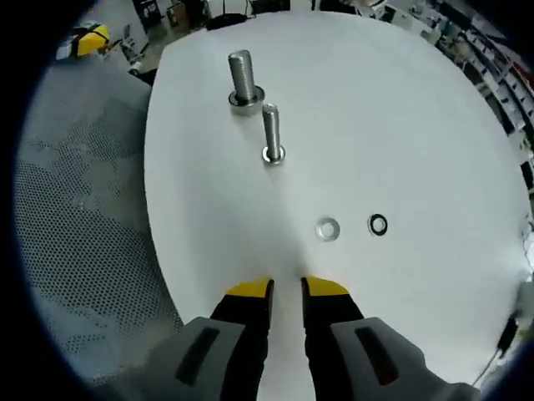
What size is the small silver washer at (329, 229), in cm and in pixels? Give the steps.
Physical span ≈ 2.0 cm
Opposite edges: (315, 229), (340, 229)
Span in pixels = 340 - 315 = 25 px
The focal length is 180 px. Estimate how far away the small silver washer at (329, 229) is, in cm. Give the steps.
Depth = focal length * physical span / span in pixels = 180 * 2.0 / 25 = 14.4 cm
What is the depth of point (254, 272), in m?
0.126
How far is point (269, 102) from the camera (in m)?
0.173
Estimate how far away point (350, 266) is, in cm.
12.5
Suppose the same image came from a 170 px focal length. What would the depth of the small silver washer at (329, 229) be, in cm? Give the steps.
Depth = focal length * physical span / span in pixels = 170 * 2.0 / 25 = 13.6 cm
